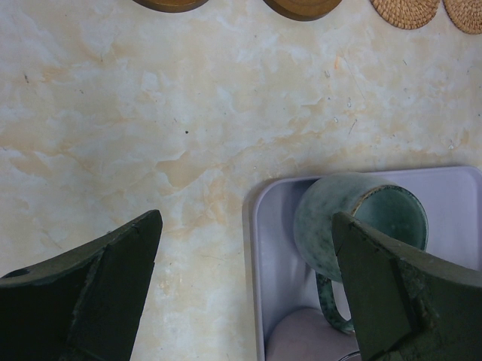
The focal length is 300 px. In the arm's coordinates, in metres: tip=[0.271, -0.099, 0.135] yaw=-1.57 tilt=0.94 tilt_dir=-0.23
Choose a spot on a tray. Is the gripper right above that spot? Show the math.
Tray: at (449, 193)
Where the gripper would land: (207, 206)
Offset right in the picture: about 0.295 m
Offset up in the picture: about 0.010 m
Picture right, in the arm's axes = (cos(yaw), sin(yaw)) = (cos(-1.57), sin(-1.57)) = (0.001, -1.000)
Picture up, in the arm's axes = (-sin(yaw), cos(yaw)) = (1.000, 0.001)
Move = offset right * picture right + offset up * picture up = 0.295 * (0.001, -1.000) + 0.010 * (1.000, 0.001) = (0.010, -0.295) m
New position = tip + move = (0.271, -0.099) + (0.010, -0.295) = (0.281, -0.394) m
Length of the move = sqrt(0.010^2 + (-0.295)^2) = 0.295 m
Lined up (within 0.02 m)? 0.295 >= 0.02, so no
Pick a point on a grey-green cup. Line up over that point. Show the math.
Grey-green cup: at (347, 189)
Where the gripper would land: (207, 206)
Offset right in the picture: about 0.096 m
Offset up in the picture: about 0.014 m
Picture right, in the arm's axes = (cos(yaw), sin(yaw)) = (cos(-1.57), sin(-1.57)) = (0.001, -1.000)
Picture up, in the arm's axes = (-sin(yaw), cos(yaw)) = (1.000, 0.001)
Move = offset right * picture right + offset up * picture up = 0.096 * (0.001, -1.000) + 0.014 * (1.000, 0.001) = (0.014, -0.096) m
New position = tip + move = (0.271, -0.099) + (0.014, -0.096) = (0.285, -0.195) m
Length of the move = sqrt(0.014^2 + (-0.096)^2) = 0.097 m
Lined up before the move (within 0.02 m)? 0.097 >= 0.02, so no
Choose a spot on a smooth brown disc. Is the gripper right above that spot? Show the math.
Smooth brown disc: at (302, 10)
Where the gripper would land: (207, 206)
Offset right in the picture: about 0.088 m
Offset up in the picture: about 0.186 m
Picture right, in the arm's axes = (cos(yaw), sin(yaw)) = (cos(-1.57), sin(-1.57)) = (0.001, -1.000)
Picture up, in the arm's axes = (-sin(yaw), cos(yaw)) = (1.000, 0.001)
Move = offset right * picture right + offset up * picture up = 0.088 * (0.001, -1.000) + 0.186 * (1.000, 0.001) = (0.186, -0.088) m
New position = tip + move = (0.271, -0.099) + (0.186, -0.088) = (0.457, -0.187) m
Length of the move = sqrt(0.186^2 + (-0.088)^2) = 0.206 m
Lined up (within 0.02 m)? 0.206 >= 0.02, so no
